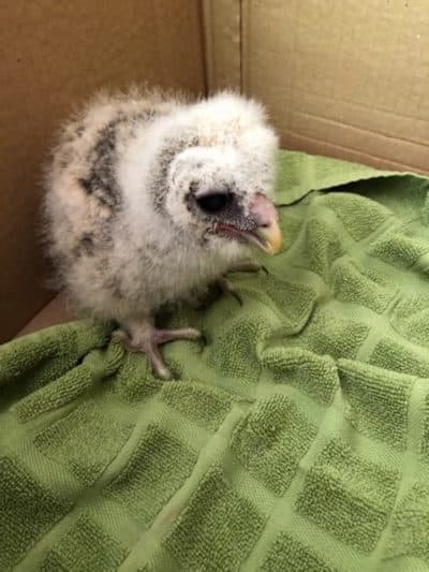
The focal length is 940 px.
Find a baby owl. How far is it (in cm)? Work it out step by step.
Position in the image: (158, 205)
Opposite edges: (87, 310), (233, 96)
Size in pixels = sqrt((233 - 87)^2 + (310 - 96)^2) = 259 px
Actual size: about 13.0 cm
Depth = focal length * actual size / size in pixels = 940 * 13.0 / 259 = 47.2 cm
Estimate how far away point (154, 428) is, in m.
0.482
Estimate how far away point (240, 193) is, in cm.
43.6
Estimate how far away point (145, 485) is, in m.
0.468
